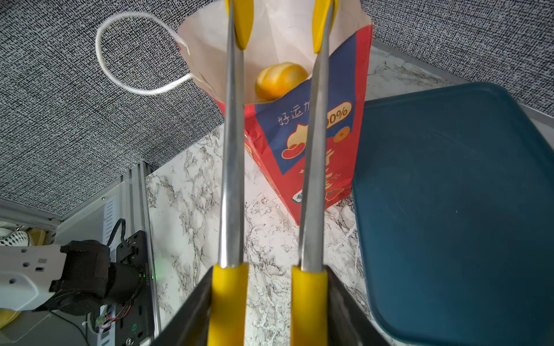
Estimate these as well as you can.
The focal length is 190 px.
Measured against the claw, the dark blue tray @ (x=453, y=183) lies right.
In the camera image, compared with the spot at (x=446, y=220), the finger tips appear lower.
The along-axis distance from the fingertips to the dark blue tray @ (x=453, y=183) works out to 20 centimetres.
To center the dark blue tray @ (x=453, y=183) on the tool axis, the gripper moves 28 centimetres to the right and 6 centimetres down.
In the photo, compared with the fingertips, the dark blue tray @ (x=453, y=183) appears higher.
